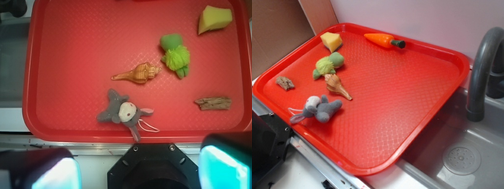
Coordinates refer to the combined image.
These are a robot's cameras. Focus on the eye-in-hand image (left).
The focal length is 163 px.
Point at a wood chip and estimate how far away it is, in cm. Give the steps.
Position in the image: (214, 103)
Edge pixels: (196, 103), (230, 103)
Size in the image = 230 - 196 = 34 px
True size ≈ 6.1 cm
Distance = focal length · true size / size in the image = 163 · 6.1 / 34 = 29.2 cm
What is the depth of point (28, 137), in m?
0.29
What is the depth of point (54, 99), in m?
0.29
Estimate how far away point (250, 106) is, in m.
0.28
